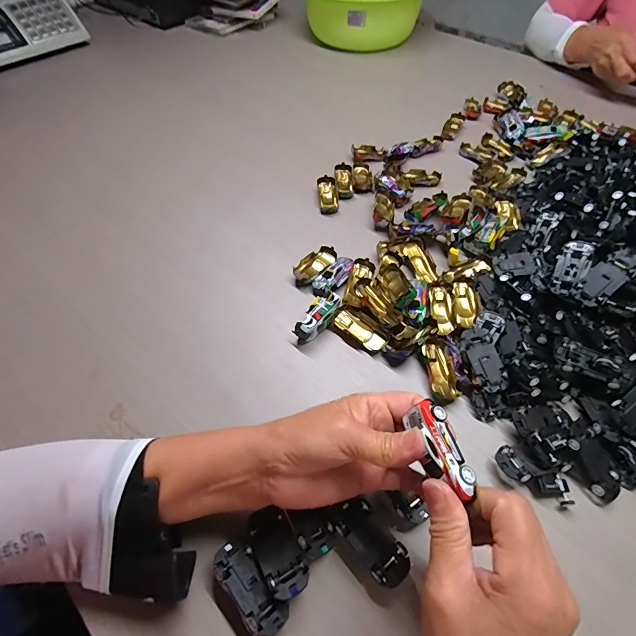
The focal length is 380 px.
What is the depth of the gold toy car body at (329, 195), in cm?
55.9
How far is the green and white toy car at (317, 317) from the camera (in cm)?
41.6
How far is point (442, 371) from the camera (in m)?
0.376
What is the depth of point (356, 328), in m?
0.411
